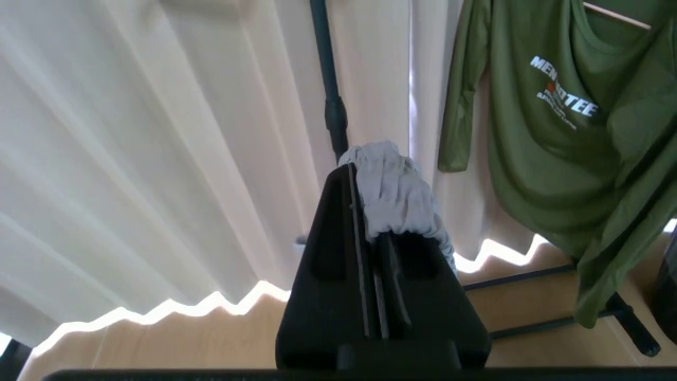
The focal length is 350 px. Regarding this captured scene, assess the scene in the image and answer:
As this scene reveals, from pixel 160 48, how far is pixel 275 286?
903 mm

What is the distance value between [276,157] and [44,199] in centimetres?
56.1

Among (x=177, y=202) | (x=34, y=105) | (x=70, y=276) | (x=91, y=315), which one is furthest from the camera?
(x=91, y=315)

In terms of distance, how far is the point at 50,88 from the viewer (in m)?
0.617

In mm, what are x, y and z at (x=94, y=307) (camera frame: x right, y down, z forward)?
(-863, 423, 1246)

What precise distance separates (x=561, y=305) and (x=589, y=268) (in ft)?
1.774

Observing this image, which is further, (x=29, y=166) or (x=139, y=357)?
(x=139, y=357)

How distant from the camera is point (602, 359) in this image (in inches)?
39.06

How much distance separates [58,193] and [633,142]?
44.26 inches

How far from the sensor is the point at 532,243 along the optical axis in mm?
1235

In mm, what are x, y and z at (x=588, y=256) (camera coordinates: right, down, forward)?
(486, 126, 653)

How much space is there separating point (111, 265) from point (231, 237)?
1.208 feet

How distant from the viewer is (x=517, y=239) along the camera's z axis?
1.188 meters

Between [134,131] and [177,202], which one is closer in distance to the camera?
[134,131]

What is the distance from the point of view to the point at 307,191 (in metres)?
0.904

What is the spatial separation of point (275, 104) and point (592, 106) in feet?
1.884

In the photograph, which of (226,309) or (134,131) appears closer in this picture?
(134,131)

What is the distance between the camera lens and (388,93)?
72.5cm

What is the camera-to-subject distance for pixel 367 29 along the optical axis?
64.1 centimetres

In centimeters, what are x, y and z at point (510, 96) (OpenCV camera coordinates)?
(33.8, -18.0, 65.9)

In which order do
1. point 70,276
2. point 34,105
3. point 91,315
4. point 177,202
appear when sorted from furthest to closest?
point 91,315 → point 70,276 → point 177,202 → point 34,105

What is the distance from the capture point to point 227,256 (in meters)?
1.115

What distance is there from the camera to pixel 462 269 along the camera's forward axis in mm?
1225
